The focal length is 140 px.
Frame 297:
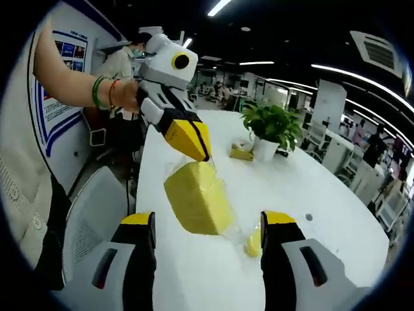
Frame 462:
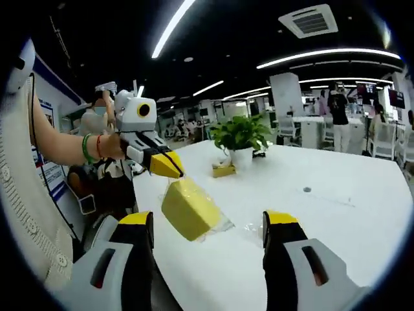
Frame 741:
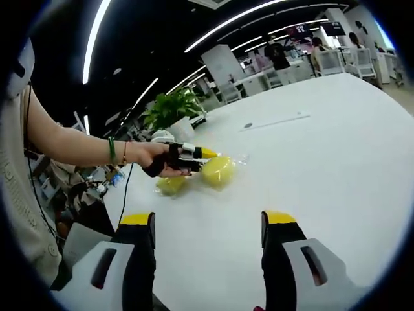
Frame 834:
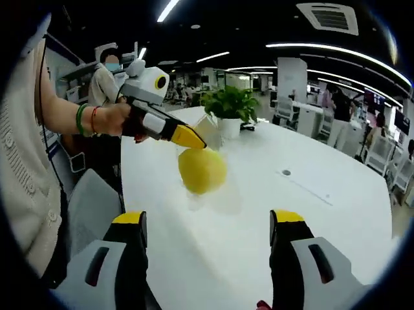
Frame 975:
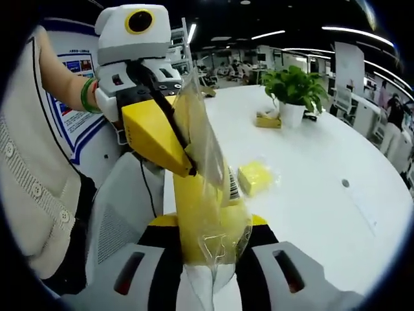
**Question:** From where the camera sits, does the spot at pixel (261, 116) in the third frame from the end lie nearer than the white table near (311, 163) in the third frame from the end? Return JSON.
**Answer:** {"estimate": false}

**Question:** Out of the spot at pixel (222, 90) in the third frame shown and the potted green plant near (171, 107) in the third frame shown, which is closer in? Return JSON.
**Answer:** {"estimate": "potted green plant near (171, 107) in the third frame shown"}

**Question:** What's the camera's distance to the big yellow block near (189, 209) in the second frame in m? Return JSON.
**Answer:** {"estimate_m": 0.178}

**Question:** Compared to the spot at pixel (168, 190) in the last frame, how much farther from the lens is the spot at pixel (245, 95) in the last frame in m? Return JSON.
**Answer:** {"estimate_m": 0.818}

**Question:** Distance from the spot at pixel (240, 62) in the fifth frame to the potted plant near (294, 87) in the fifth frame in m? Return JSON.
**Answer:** {"estimate_m": 5.601}

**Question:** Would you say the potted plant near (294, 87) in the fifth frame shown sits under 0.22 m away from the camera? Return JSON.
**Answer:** {"estimate": false}

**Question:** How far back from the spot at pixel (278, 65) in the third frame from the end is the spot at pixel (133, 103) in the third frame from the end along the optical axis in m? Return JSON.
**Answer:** {"estimate_m": 2.944}

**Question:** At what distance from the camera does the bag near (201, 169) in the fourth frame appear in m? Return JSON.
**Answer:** {"estimate_m": 0.203}

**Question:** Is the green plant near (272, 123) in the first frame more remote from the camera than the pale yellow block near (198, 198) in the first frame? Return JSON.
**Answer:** {"estimate": true}

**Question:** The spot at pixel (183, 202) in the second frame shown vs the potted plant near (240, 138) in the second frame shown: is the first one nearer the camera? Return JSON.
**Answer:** {"estimate": true}

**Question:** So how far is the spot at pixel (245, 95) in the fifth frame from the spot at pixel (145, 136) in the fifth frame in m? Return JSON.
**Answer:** {"estimate_m": 1.364}

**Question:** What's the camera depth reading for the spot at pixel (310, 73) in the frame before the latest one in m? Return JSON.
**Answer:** {"estimate_m": 3.850}

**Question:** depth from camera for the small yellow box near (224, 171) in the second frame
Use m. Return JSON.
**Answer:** {"estimate_m": 0.785}

